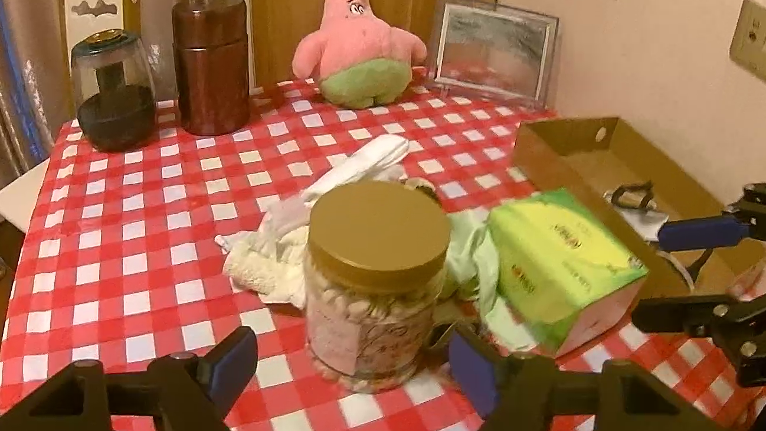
Q: If the brown canister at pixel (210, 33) and the jar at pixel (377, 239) were accidentally swapped, on which side of the brown canister would the jar then be, left or right?
A: Left.
Q: Which way should the camera pan to push the brown cardboard box at pixel (588, 156) out of the frame as quickly as possible: left or right?
A: Left.
Q: If the camera were centred on the jar and should pan to centre the brown canister, which pan direction would be an error, right or left?
A: Right.
Q: If a horizontal line sweeps up the photo from its bottom edge, which would it touch first, the jar or the brown canister?
A: The jar.
Q: If the pink starfish plush were put where the jar is and the jar where the pink starfish plush is, would the jar be moving toward the camera?
A: No.
